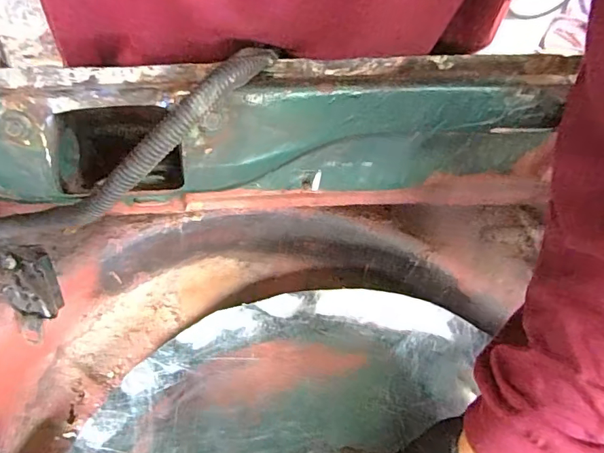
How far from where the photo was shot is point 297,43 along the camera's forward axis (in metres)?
0.271

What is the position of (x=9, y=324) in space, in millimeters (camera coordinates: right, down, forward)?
(-283, 94, 413)

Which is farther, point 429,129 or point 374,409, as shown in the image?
point 374,409

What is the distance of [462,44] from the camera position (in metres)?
0.299

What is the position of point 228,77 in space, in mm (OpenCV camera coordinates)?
(-40, -76, 251)

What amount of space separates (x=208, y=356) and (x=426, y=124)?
34.8 centimetres

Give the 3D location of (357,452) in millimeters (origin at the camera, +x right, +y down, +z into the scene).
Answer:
(50, 209, 419)

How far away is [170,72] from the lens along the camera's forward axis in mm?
271

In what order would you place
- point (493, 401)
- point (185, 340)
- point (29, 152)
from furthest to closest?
1. point (185, 340)
2. point (493, 401)
3. point (29, 152)

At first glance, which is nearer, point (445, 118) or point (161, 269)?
point (445, 118)

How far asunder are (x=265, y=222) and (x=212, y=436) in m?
0.244

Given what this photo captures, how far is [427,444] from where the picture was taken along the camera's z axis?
36.7cm

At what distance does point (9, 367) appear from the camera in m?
0.425

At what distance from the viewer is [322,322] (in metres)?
0.541

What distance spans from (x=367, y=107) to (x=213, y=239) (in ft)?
1.057

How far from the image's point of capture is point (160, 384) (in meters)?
0.494

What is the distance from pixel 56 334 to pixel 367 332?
352mm

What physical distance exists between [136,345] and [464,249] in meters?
0.405

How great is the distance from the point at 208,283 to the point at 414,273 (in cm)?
25.5

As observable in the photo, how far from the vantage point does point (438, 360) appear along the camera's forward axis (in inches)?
20.00

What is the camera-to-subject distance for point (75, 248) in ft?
1.519

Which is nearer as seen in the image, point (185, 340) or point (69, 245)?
point (69, 245)

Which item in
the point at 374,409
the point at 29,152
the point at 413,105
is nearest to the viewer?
the point at 29,152
